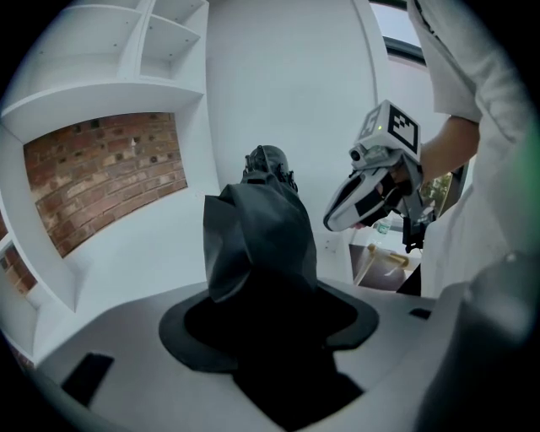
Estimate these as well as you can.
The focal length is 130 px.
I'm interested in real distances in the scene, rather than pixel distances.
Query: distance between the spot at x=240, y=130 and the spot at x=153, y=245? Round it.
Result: 80 centimetres
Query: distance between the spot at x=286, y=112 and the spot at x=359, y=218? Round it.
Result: 75 centimetres
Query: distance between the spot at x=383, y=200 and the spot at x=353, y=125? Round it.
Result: 67 centimetres
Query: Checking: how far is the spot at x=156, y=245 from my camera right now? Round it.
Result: 33 centimetres
